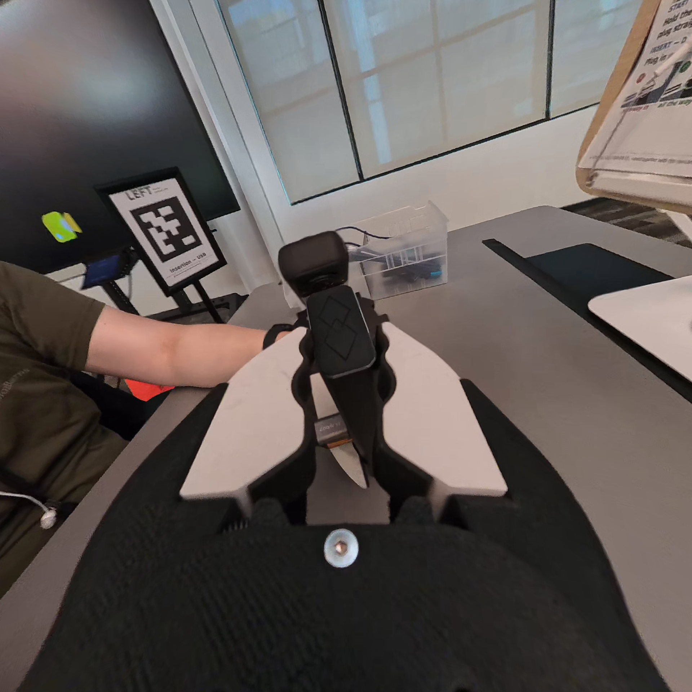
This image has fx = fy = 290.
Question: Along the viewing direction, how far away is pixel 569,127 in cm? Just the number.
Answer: 233.0

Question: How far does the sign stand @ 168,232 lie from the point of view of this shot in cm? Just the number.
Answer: 87.3

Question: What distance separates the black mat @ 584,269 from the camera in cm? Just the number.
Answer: 40.6

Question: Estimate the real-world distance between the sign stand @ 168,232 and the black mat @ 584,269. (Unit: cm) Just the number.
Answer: 101.2

